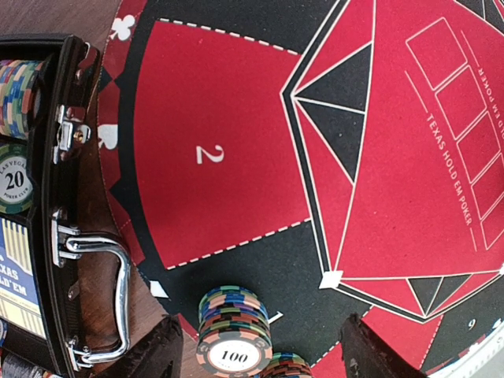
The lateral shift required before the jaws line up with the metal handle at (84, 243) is 9 centimetres left.
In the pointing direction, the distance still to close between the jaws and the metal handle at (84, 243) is 3 centimetres.
